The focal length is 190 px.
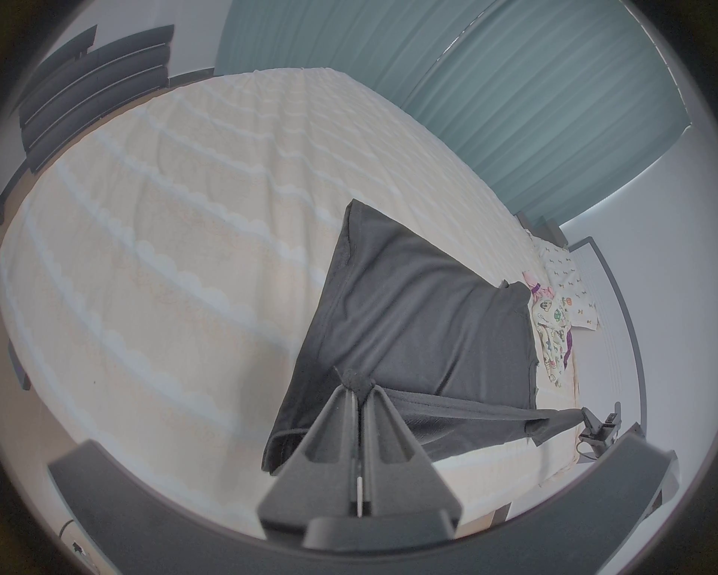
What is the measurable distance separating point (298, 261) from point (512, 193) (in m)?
1.874

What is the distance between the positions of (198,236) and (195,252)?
0.059 ft

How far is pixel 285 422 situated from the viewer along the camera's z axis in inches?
4.99

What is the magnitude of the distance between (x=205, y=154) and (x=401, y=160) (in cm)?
42.1

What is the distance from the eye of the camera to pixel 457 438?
191mm

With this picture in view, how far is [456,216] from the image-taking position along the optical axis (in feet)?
1.469

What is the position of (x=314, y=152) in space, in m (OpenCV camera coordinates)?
(-0.071, -0.219, 0.274)

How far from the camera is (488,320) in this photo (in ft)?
1.064

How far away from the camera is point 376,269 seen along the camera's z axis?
0.741ft

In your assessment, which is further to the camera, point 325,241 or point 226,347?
point 325,241

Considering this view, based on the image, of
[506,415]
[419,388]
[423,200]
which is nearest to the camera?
[419,388]

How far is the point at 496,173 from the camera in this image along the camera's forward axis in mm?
1184

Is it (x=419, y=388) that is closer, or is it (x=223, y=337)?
(x=223, y=337)

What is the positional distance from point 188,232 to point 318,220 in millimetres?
138

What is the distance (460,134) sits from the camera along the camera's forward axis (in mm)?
1051

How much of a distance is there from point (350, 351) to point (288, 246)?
0.388 ft

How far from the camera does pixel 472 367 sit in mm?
256

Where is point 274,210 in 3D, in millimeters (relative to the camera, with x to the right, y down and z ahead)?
(-91, -84, 194)

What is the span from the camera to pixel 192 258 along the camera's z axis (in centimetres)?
13.8

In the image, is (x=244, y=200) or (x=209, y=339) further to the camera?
(x=244, y=200)

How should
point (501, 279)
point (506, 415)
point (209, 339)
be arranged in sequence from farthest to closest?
point (501, 279)
point (506, 415)
point (209, 339)

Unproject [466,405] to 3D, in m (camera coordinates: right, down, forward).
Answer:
(0.141, 0.152, 0.209)

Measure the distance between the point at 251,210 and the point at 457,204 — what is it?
0.532 m
